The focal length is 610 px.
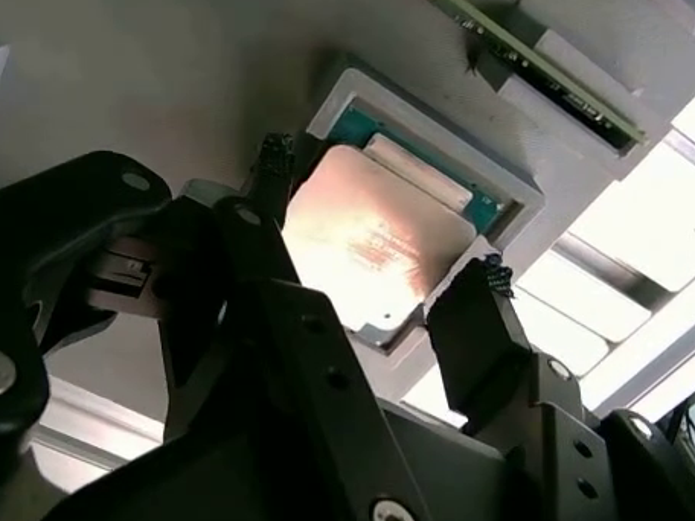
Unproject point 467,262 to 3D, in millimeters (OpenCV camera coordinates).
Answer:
(29, 1, 148)

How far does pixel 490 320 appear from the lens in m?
0.129

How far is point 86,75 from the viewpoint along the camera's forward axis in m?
0.141

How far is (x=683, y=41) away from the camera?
13.9 cm

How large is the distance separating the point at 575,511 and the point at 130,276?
0.257ft

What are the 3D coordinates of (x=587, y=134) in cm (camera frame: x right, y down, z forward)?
(4.9, -2.6, 12.6)

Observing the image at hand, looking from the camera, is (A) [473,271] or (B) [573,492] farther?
(A) [473,271]

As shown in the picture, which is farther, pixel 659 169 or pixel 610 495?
pixel 659 169

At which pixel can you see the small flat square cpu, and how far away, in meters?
[371,236], 0.147 meters

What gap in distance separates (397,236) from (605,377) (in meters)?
0.102

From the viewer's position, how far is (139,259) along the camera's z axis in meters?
0.104

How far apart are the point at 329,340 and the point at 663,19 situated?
4.32 inches

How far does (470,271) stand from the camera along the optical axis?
0.469ft

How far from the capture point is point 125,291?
0.106m

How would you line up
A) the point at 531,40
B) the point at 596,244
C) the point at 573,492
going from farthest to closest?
the point at 596,244 > the point at 531,40 > the point at 573,492

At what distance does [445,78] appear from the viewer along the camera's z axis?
14.2 cm

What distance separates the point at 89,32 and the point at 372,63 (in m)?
0.065

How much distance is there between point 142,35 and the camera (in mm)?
137
